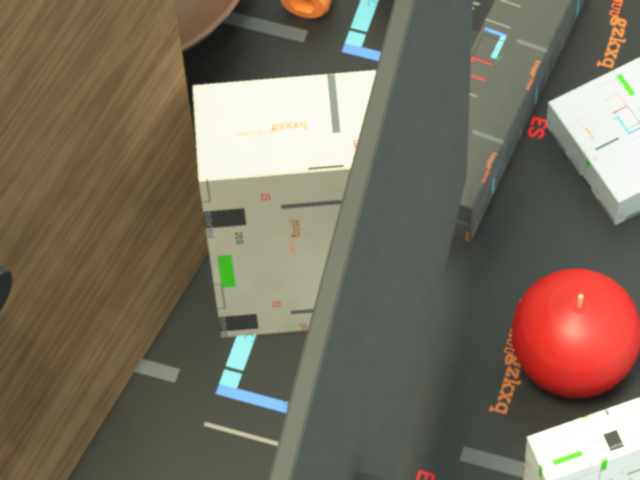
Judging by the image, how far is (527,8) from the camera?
1.481m

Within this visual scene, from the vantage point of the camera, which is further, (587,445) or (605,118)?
(605,118)

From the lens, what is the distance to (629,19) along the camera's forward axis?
4.991ft

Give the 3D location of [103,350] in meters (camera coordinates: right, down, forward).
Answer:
(-0.114, 0.058, 1.352)

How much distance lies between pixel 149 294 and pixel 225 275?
0.157 feet

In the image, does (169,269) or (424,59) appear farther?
(169,269)

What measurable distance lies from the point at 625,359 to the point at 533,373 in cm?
5.0

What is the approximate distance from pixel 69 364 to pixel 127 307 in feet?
0.200

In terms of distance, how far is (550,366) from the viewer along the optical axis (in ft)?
4.460

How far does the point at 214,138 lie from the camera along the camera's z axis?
50.69 inches

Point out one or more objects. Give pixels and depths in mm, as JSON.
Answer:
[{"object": "box", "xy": [274, 190], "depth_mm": 1290}]

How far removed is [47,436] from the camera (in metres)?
1.327

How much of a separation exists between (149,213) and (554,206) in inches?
10.15

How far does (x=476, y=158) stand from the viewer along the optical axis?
56.40 inches

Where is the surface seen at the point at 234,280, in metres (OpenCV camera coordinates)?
(-0.046, 0.022, 1.369)

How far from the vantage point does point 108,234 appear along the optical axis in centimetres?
128.6

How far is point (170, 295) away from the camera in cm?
141.9

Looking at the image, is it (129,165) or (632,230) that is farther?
(632,230)
